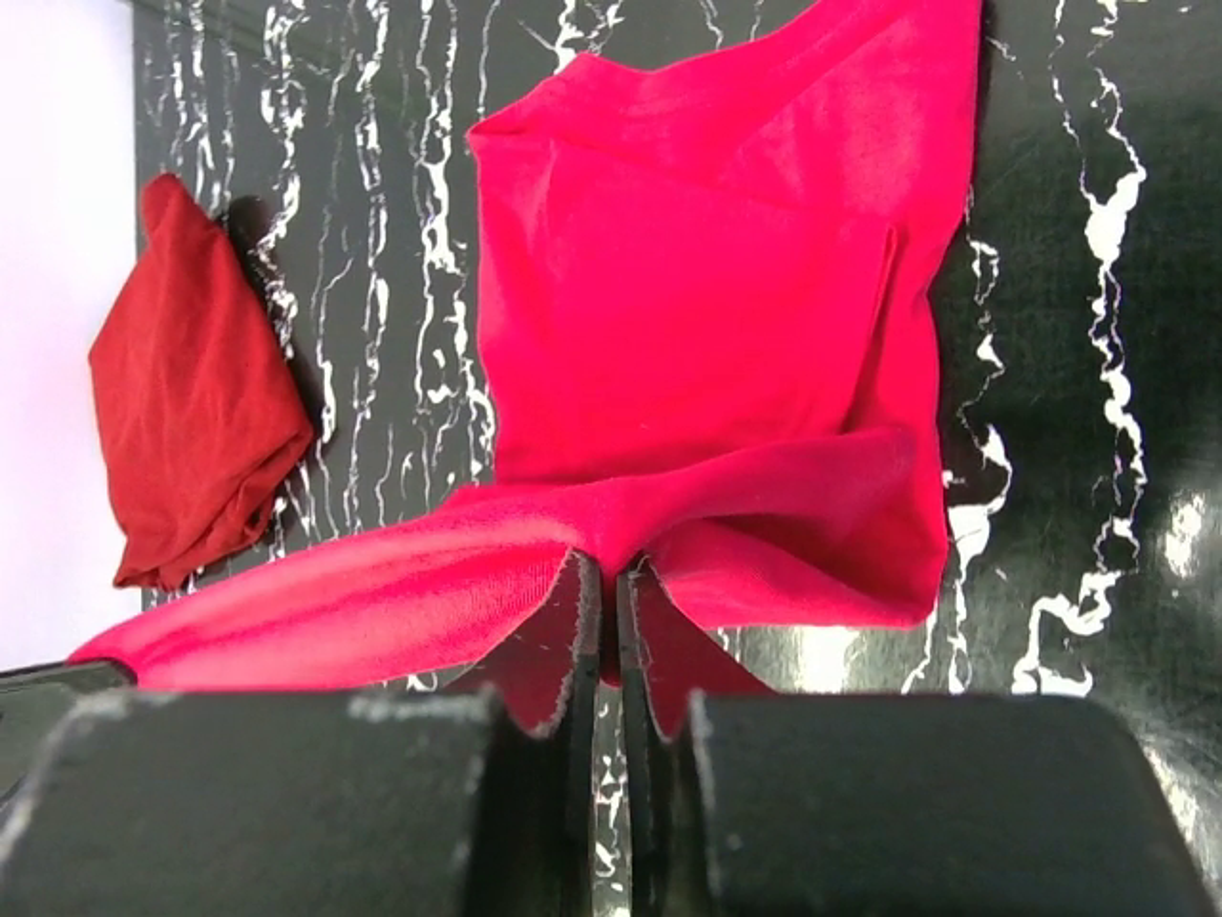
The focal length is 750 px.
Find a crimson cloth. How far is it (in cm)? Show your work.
Location: (205, 428)
Edge pixels: (176, 179), (219, 557)
Size in the image = sqrt((219 - 176)**2 + (557 - 179)**2) = 380 px
True size ~ 27.5 cm
Depth = focal length * true size / size in the image = 750 * 27.5 / 380 = 54.3 cm
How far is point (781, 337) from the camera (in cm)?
29.4
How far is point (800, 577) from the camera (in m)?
0.206
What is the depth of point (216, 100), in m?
0.560
